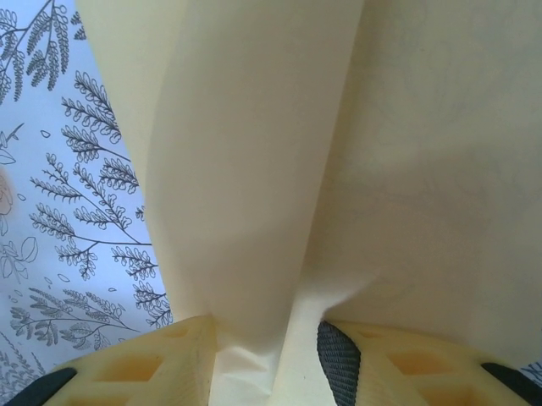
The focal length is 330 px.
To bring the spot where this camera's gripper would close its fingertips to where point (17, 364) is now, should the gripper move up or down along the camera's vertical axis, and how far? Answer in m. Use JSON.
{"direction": "down", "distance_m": 0.066}

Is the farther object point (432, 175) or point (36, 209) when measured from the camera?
point (36, 209)

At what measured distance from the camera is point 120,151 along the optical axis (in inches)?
3.77

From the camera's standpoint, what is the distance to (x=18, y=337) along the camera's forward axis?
18.6cm

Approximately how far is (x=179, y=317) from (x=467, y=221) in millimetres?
89

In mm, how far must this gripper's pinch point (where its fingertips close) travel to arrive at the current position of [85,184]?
77

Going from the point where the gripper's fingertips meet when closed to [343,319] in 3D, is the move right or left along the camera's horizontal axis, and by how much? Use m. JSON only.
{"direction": "right", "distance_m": 0.017}

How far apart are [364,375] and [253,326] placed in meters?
0.037

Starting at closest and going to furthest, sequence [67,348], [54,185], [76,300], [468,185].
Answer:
[468,185]
[54,185]
[76,300]
[67,348]

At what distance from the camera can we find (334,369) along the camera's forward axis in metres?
0.086

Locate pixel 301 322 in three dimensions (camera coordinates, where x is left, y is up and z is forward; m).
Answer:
(-0.008, -0.034, 0.092)

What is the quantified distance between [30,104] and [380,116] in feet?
0.351

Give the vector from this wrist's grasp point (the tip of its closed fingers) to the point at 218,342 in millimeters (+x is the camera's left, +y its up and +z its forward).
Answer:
(18, -7, 8)

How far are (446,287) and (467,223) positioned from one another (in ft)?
0.052

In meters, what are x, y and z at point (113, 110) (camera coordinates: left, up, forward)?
(0.044, 0.025, 0.090)

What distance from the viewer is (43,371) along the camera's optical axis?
191 mm

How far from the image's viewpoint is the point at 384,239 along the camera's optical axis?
0.073 m

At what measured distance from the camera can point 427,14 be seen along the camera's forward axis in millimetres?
54

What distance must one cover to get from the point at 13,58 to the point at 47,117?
0.019m

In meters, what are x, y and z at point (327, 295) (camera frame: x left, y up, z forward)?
(-0.014, -0.024, 0.085)

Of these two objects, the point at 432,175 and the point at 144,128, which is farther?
the point at 144,128

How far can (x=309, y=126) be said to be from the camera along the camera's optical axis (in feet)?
0.224

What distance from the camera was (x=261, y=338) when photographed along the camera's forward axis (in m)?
0.097

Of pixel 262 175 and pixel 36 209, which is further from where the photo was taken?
pixel 36 209

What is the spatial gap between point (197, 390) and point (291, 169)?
5.3 centimetres

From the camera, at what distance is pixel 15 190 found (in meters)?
0.127

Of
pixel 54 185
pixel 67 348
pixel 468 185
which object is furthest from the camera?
pixel 67 348
